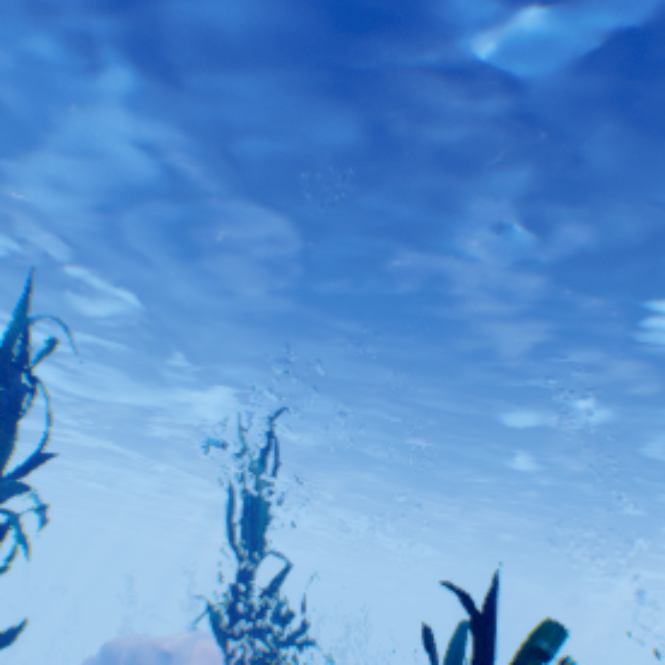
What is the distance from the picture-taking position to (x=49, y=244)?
16948 millimetres

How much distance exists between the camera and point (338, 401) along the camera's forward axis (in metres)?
22.5

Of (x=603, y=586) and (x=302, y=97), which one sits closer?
(x=302, y=97)

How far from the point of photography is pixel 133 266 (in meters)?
17.0

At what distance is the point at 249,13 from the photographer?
9.84m

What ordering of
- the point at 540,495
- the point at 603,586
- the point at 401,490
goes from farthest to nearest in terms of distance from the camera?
the point at 603,586, the point at 401,490, the point at 540,495

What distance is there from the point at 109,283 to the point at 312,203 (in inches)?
269

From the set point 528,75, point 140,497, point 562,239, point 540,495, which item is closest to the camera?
point 528,75

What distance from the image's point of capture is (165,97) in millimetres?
11637

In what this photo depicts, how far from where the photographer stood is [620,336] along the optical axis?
1503 centimetres

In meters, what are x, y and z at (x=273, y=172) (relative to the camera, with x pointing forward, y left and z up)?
(12.68, 0.88, 2.39)

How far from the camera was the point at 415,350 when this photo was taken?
1788cm

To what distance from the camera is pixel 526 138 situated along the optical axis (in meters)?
10.6

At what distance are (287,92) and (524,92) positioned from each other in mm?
3116

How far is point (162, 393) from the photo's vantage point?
84.1ft

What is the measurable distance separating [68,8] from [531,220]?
694cm

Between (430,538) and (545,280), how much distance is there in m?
30.5

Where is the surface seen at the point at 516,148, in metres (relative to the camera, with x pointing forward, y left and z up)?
(10.84, -2.54, 2.41)

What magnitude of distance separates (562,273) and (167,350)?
11.8m

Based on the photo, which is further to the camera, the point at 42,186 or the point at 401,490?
the point at 401,490

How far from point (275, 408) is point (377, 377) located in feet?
18.1

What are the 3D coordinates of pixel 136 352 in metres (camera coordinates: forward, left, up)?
(22.31, 5.47, -0.74)

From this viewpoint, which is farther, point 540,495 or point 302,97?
point 540,495
